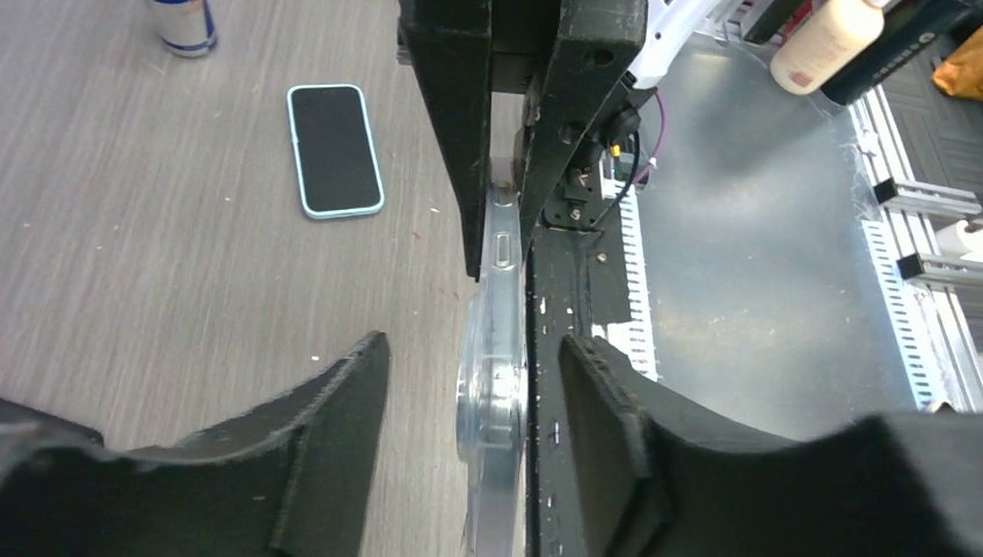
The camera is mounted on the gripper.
From where the picture was taken, the white-edged phone is about 48.9 cm away.
A gripper closing on the white-edged phone needs an opening of about 7.5 cm.
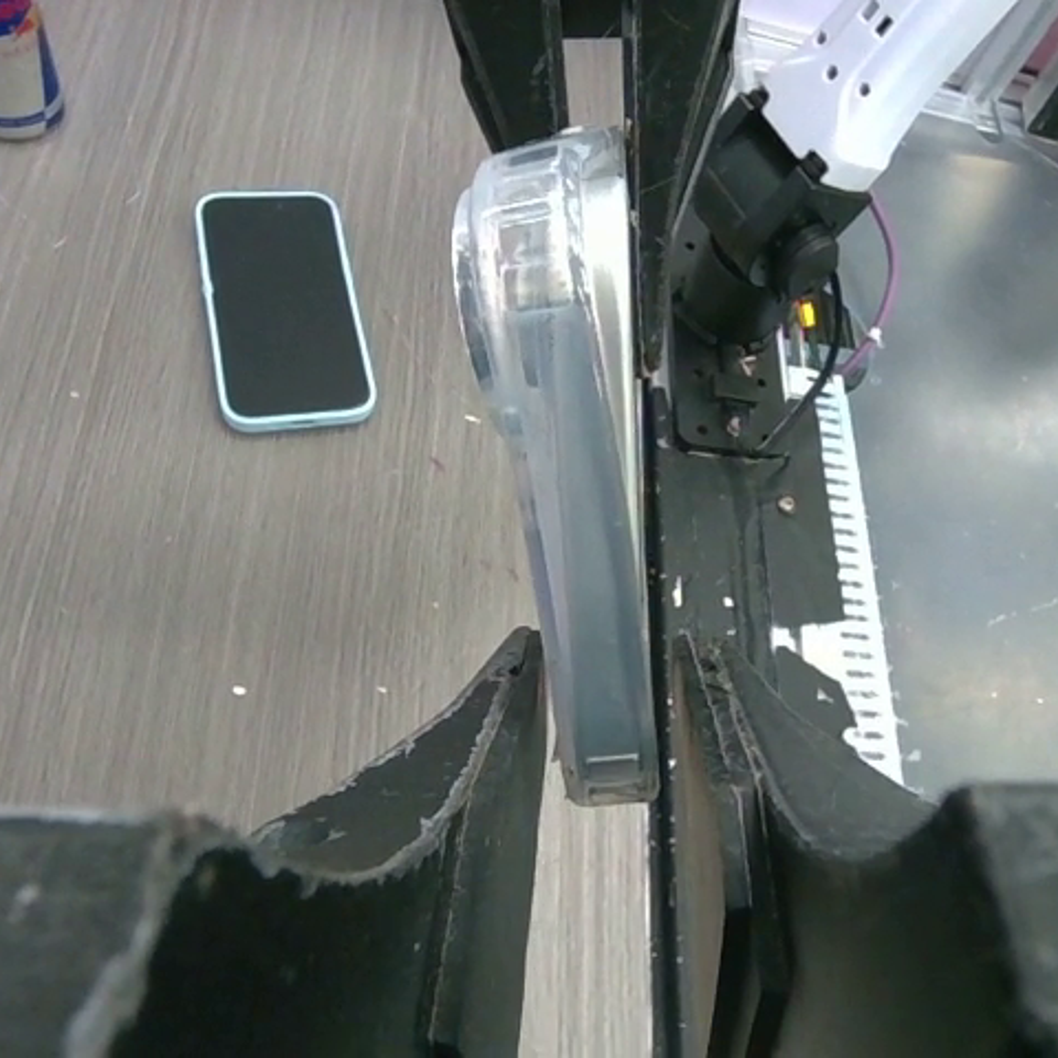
From where the picture was taken, the white-edged phone is about 49.2 cm away.
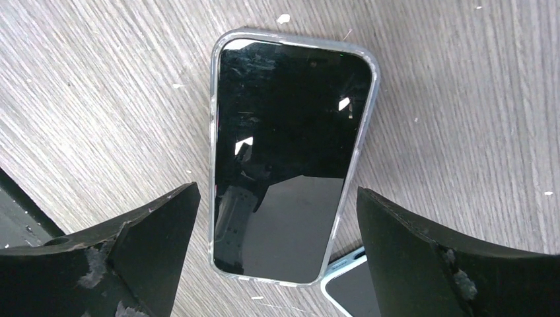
From where the picture was taken, the phone case seen at (244, 33) is about 12.4 cm away.
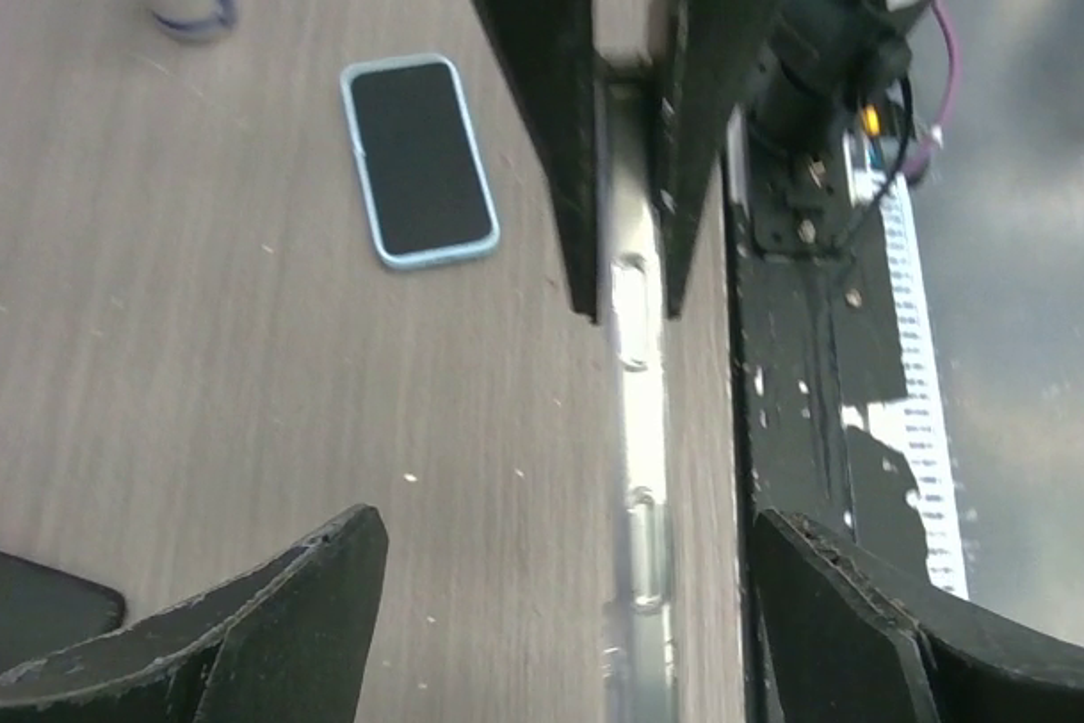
From where the picture was taken, the blue-cased phone is about 48.5 cm away.
